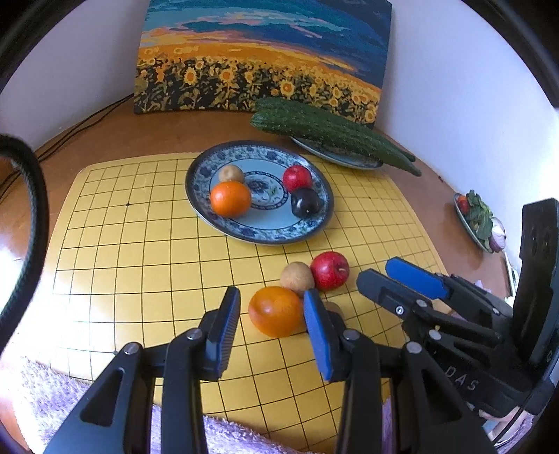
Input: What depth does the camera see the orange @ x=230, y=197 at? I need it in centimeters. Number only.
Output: 16.1
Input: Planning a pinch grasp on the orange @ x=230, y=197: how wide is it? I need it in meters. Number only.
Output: 0.033
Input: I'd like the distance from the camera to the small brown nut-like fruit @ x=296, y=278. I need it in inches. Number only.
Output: 5.7
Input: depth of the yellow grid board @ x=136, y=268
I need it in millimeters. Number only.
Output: 141
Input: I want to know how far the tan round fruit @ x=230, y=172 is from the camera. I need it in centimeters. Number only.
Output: 18.6
